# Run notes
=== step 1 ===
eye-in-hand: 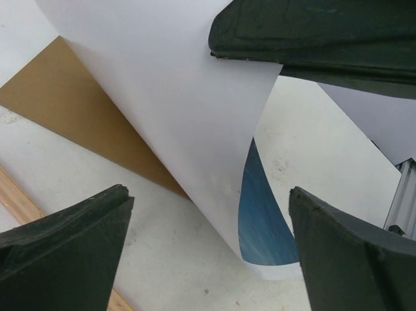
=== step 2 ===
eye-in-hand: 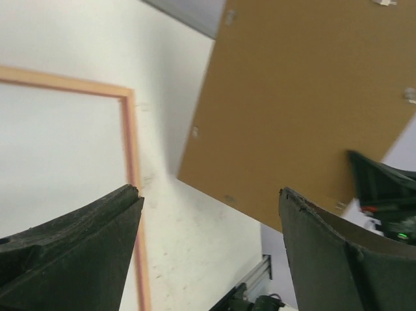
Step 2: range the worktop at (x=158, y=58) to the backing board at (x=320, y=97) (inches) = 13.0
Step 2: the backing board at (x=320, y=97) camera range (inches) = 15.9
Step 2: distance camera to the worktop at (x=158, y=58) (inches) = 22.5
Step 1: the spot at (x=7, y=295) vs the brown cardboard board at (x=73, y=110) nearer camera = spot at (x=7, y=295)
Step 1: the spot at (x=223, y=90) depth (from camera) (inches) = 4.3
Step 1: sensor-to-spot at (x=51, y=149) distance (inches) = 12.7
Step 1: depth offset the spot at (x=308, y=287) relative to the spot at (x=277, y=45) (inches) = 1.1
